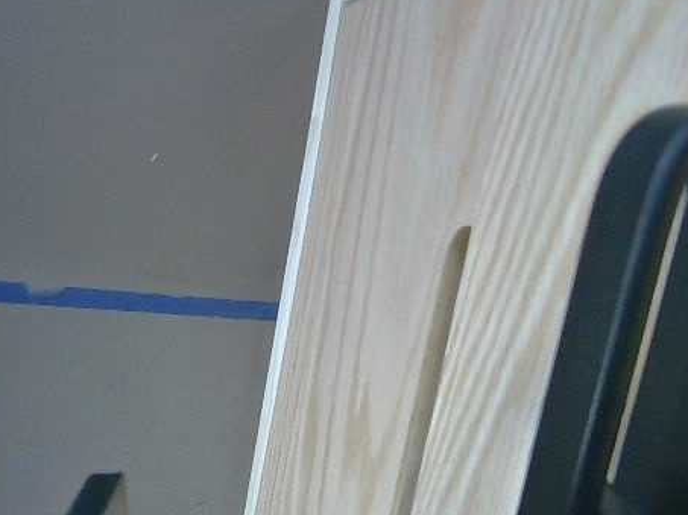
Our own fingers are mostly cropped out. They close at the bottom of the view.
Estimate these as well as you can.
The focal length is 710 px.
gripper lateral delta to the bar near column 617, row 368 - 0.043 metres to the right.
